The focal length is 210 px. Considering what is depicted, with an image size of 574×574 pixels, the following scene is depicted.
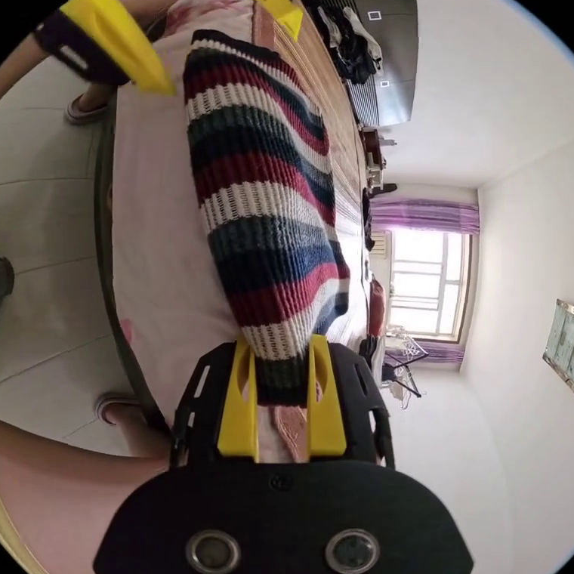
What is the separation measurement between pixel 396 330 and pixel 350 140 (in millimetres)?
4824

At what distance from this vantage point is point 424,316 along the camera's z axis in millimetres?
5276

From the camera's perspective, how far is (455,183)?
3.963 m

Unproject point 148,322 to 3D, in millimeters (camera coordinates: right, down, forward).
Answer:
(-182, 43, 244)

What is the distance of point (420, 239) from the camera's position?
4.961 metres

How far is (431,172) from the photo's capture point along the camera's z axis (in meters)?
3.719

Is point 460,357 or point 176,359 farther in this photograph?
point 460,357

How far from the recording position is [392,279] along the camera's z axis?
5.421 metres

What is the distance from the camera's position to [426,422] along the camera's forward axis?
3.224m

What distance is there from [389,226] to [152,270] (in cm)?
562.3

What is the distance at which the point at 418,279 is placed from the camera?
521.2 cm

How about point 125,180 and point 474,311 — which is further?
point 474,311

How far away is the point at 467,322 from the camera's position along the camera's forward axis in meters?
4.592

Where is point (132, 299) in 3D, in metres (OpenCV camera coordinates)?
(-0.202, 0.011, 0.237)

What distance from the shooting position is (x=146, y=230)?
233mm

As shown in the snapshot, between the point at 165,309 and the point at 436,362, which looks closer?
the point at 165,309

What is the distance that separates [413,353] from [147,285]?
439.3 centimetres

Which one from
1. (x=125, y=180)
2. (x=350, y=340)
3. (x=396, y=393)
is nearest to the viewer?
(x=125, y=180)

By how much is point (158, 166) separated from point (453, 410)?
5.644m

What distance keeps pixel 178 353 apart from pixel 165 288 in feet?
0.280

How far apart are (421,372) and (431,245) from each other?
335.2cm

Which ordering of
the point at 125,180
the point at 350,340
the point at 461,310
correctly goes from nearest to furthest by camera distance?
the point at 125,180, the point at 350,340, the point at 461,310

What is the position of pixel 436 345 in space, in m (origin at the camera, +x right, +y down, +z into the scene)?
(4.037, 1.457, 4.780)
